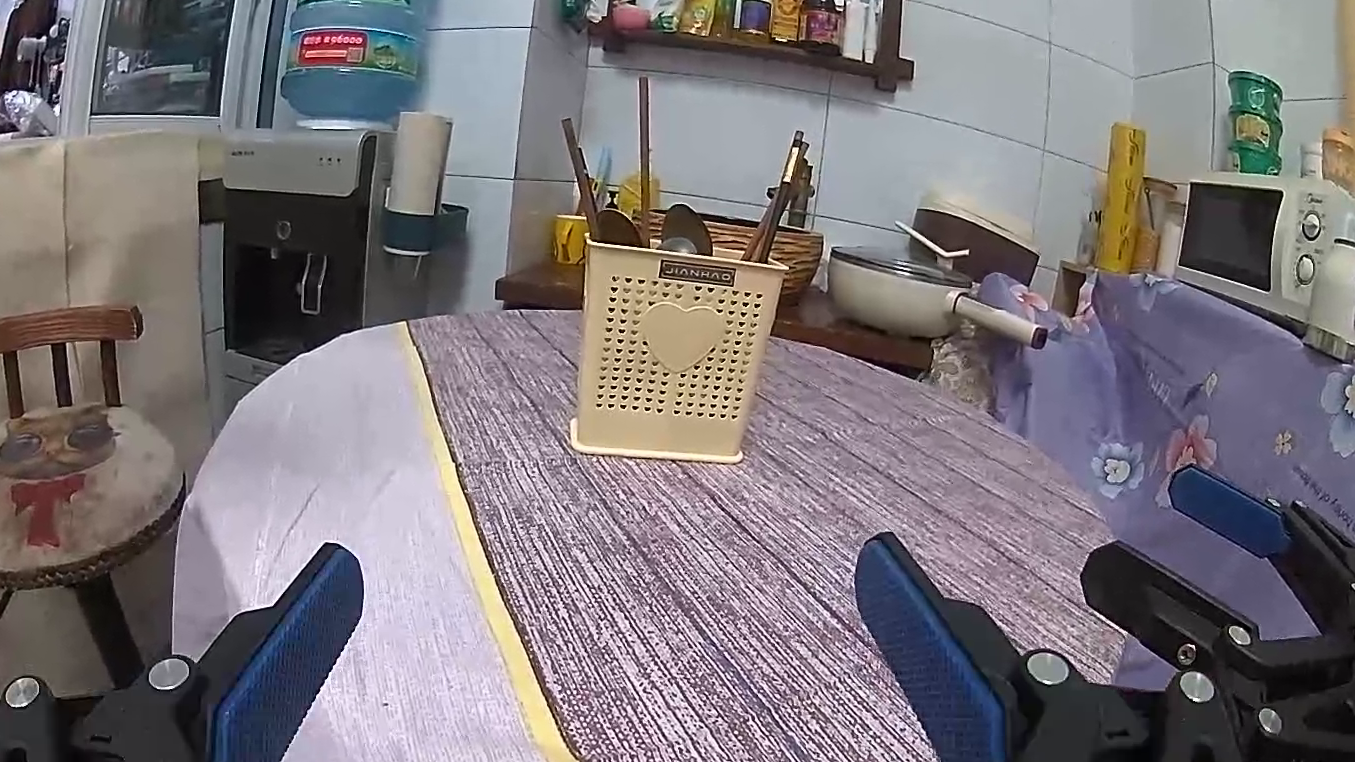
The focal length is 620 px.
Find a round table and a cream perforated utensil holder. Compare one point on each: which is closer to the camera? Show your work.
Round table: pixel (706, 597), depth ≈ 29.6 cm
Cream perforated utensil holder: pixel (671, 352), depth ≈ 42.3 cm
Comparison: 29.6 < 42.3
Answer: round table
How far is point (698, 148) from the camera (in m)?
1.37
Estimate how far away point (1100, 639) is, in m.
0.25
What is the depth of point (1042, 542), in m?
0.36
